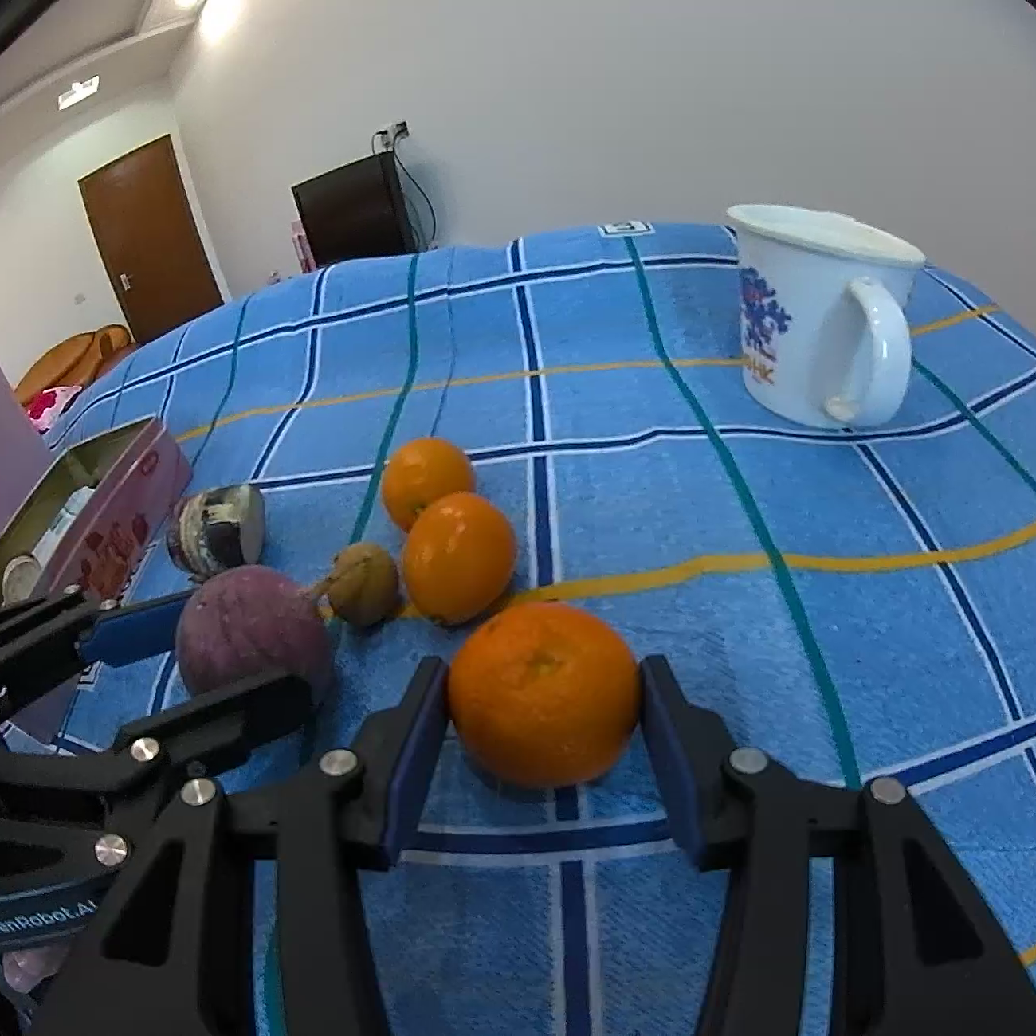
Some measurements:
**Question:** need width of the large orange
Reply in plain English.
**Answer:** Something like 0.044 meters.

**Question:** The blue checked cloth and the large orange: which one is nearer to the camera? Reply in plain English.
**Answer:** The large orange, it seems.

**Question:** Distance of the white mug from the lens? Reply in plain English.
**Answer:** I'd say 0.164 meters.

